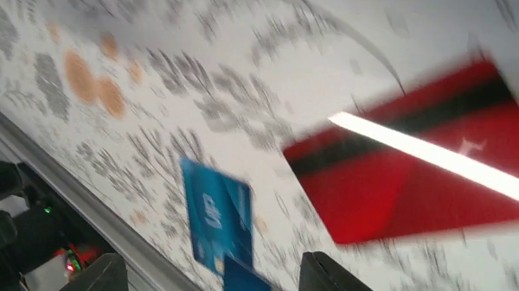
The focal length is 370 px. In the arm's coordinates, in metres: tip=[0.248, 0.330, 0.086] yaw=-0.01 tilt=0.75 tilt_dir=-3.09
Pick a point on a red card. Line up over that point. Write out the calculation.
Red card: pixel (430, 168)
Going straight down, the gripper lands at: (354, 158)
Gap right in the image ≈ 0.025 m
Gap up in the image ≈ 0.006 m (measured parallel to the ground, though from here the point appears below the landing spot)
Image right, in the arm's axes = (cos(yaw), sin(yaw)) = (cos(-0.01), sin(-0.01)) = (1.000, -0.010)
Image up, in the arm's axes = (-sin(yaw), cos(yaw)) = (0.010, 1.000)
Move = gap right × image right + gap up × image up = 0.025 × (1.000, -0.010) + 0.006 × (0.010, 1.000) = (0.025, 0.006) m
Goal = tip + move = (0.248, 0.330) + (0.025, 0.006) = (0.273, 0.336) m
Distance to move = √(0.025² + 0.006²) = 0.026 m
Lined up to begin with (within 0.02 m)? 0.026 ≥ 0.02, so no
